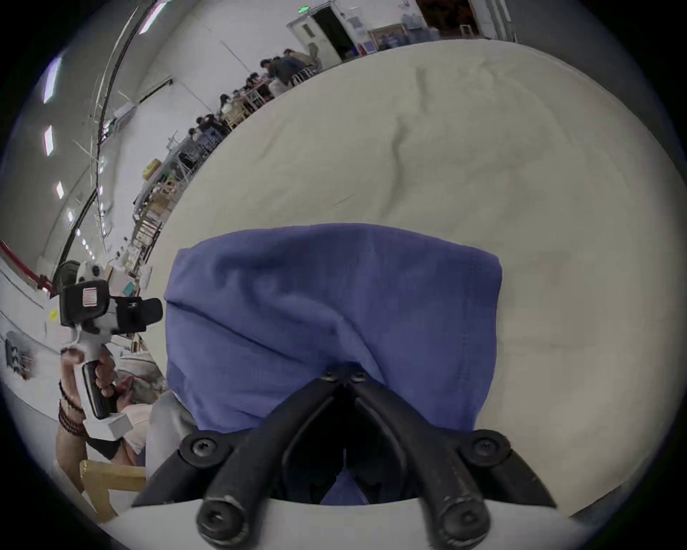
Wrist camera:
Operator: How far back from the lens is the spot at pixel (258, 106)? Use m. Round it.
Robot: 3.71
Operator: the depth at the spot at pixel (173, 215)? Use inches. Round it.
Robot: 30
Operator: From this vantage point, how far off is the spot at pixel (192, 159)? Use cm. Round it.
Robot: 481
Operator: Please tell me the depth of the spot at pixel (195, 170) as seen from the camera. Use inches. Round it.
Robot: 208
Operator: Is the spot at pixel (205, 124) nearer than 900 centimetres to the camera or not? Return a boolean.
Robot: True
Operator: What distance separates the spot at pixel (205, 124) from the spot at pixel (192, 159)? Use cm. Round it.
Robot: 178
